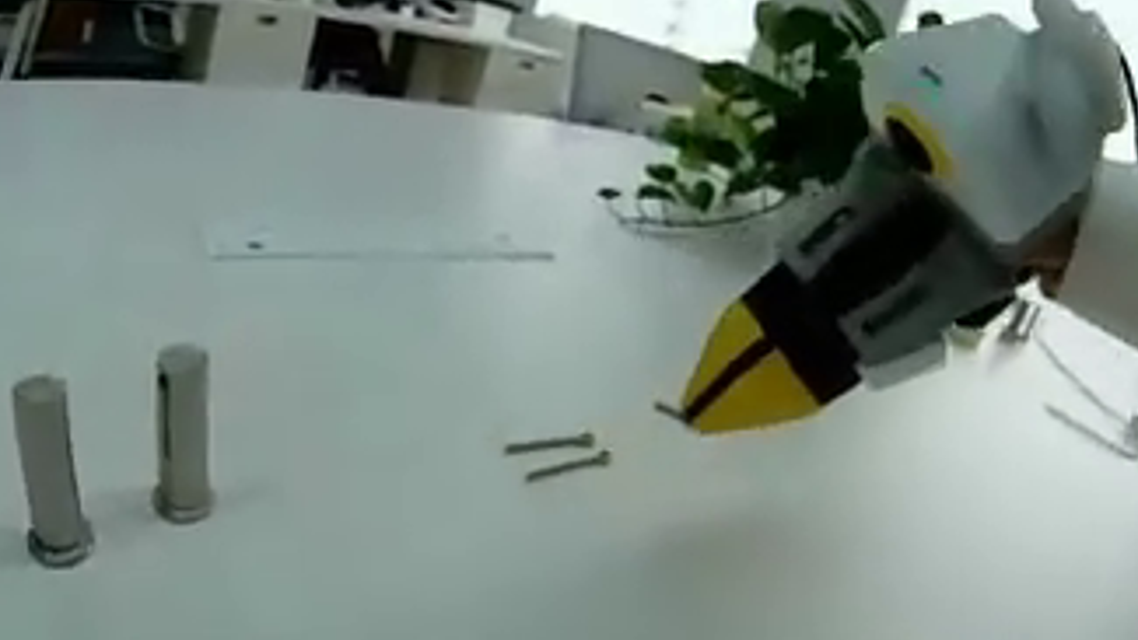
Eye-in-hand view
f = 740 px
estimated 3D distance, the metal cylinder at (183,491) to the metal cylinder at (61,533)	2.0 in
